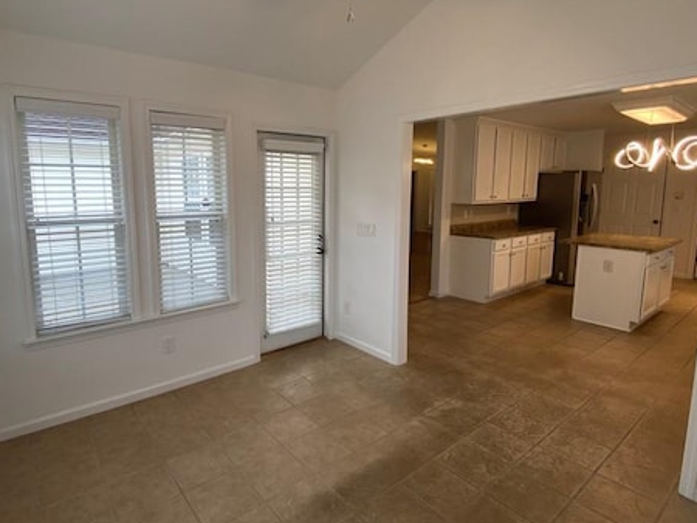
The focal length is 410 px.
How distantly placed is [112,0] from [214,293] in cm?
211

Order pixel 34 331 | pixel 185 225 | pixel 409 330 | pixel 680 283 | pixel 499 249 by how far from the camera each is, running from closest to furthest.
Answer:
pixel 34 331, pixel 185 225, pixel 409 330, pixel 499 249, pixel 680 283

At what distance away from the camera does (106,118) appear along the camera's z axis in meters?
2.51

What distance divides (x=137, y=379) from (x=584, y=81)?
11.5 feet

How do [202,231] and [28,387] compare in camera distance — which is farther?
[202,231]

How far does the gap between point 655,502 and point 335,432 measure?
5.55 feet

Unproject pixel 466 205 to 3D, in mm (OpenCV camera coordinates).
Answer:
(1660, -837, 6099)

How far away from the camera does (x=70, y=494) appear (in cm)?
209

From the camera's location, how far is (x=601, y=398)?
3354mm

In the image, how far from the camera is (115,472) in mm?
2268

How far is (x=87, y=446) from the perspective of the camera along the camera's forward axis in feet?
8.07

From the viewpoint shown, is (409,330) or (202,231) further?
(409,330)

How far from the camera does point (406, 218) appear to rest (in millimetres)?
3556

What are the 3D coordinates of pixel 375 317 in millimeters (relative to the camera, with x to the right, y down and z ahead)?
(222, 508, 3883)

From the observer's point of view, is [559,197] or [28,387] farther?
[559,197]

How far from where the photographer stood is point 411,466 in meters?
2.48

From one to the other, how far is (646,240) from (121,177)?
5.61 meters

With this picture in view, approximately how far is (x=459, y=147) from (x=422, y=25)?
2854mm

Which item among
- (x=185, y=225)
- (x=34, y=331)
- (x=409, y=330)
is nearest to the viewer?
(x=34, y=331)

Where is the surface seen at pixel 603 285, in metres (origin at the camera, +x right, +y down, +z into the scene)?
(2.79, 0.24, 4.93)

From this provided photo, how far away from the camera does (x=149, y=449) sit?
247cm

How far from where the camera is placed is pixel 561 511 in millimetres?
2229

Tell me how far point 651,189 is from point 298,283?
264 inches
